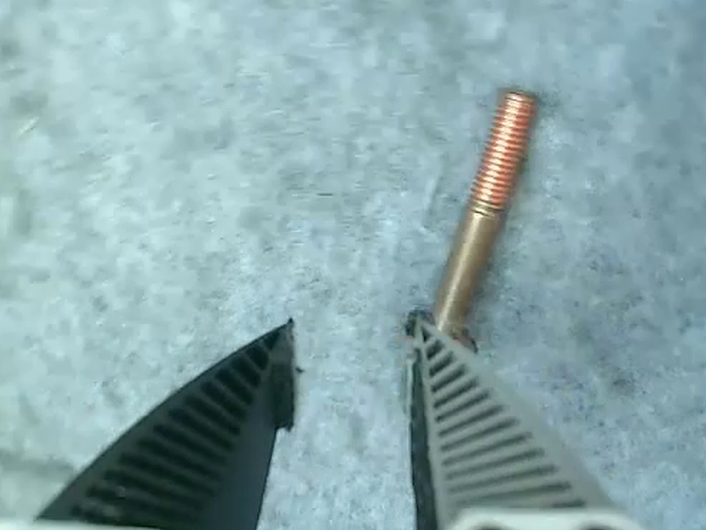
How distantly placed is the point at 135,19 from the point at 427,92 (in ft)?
0.230

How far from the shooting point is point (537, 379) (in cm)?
19.2

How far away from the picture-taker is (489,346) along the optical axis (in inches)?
7.36

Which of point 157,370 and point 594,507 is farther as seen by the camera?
point 157,370

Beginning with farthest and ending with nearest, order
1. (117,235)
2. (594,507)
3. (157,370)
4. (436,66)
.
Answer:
(157,370) > (117,235) > (436,66) > (594,507)

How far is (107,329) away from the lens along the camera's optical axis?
7.36 inches

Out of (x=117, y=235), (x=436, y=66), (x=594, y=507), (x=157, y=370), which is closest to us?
(x=594, y=507)

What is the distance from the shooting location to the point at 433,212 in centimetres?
16.9

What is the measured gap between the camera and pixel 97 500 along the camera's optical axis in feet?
0.273

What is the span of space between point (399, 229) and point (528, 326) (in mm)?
47

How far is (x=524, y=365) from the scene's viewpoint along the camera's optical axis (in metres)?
0.190

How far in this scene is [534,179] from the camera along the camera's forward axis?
16.5cm

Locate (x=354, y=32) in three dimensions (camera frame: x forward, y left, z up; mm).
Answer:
(148, 0, 53)

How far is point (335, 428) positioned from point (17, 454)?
105 mm

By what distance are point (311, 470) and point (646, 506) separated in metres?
0.107

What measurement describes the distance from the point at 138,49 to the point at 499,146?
88 mm

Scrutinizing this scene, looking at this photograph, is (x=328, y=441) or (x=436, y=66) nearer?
(x=436, y=66)

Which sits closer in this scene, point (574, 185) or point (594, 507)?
point (594, 507)

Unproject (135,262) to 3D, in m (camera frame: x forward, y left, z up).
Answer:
(0.177, 0.060, 0.001)

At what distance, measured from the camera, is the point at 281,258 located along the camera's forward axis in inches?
6.90

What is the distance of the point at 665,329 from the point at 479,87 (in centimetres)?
8.7

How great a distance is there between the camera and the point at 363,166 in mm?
163

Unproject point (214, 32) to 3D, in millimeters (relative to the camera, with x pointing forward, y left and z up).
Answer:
(148, 32, 54)
